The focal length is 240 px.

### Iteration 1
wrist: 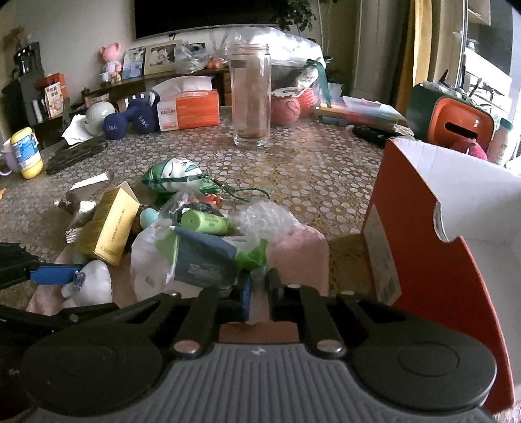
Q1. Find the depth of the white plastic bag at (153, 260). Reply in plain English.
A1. Around 0.153 m.

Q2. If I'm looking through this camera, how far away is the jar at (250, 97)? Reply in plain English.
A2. It's about 0.350 m away.

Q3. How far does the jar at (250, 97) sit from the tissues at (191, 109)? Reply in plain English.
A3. Roughly 0.163 m in a straight line.


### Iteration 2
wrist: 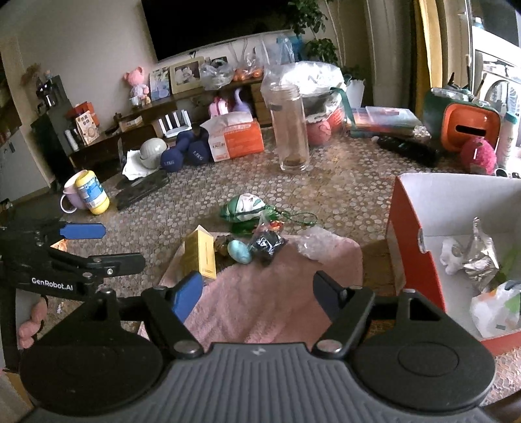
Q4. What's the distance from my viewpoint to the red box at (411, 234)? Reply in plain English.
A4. About 0.212 m.


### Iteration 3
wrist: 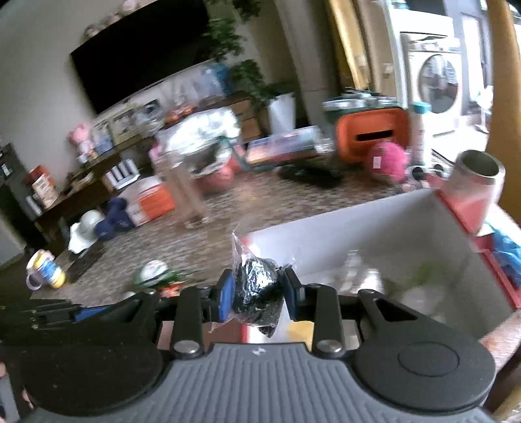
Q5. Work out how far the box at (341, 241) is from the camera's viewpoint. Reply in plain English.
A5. Depth: 0.320 m.

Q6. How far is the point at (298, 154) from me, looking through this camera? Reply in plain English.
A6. Depth: 0.609 m.

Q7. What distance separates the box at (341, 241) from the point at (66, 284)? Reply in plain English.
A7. Straight line: 0.725 m.

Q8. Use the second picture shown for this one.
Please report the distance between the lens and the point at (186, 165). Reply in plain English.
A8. About 0.620 m.


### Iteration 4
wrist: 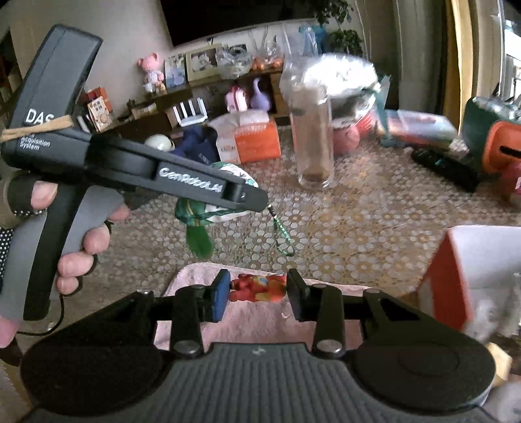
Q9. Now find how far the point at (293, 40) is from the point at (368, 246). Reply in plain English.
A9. It's about 1.649 m.

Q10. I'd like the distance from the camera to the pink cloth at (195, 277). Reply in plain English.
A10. 0.318 m, roughly.

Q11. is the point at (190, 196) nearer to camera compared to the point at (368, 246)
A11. yes

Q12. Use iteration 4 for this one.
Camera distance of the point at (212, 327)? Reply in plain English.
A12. Roughly 0.256 m from the viewpoint.

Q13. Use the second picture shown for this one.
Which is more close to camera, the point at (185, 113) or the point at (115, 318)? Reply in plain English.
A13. Looks like the point at (115, 318).

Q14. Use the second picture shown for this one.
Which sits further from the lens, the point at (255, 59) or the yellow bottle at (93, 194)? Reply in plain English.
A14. The farther one is the point at (255, 59).

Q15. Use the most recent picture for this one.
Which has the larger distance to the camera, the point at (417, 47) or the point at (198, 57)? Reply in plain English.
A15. The point at (198, 57) is farther.

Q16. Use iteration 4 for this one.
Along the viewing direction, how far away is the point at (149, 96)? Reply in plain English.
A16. Maybe 1.750 m.

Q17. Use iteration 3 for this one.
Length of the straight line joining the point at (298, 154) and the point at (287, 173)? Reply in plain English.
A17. ~0.072 m

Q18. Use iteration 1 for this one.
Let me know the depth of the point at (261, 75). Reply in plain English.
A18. I'd say 0.324 m.

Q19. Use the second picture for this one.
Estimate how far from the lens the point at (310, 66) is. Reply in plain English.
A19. I'd say 0.477 m.

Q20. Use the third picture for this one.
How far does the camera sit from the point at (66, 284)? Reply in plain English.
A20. Estimated at 0.530 m.

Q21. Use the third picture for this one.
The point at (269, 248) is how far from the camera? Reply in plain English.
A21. The camera is 0.323 m from the point at (269, 248).

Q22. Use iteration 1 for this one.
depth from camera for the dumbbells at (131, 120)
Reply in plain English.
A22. It's 0.477 m away.

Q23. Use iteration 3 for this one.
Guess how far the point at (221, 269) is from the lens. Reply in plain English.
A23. It's 0.425 m away.

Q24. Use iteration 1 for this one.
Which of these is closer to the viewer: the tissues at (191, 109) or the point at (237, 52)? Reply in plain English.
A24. I'd say the point at (237, 52).

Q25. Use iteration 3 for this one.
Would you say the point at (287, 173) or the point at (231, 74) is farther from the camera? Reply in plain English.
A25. The point at (231, 74).

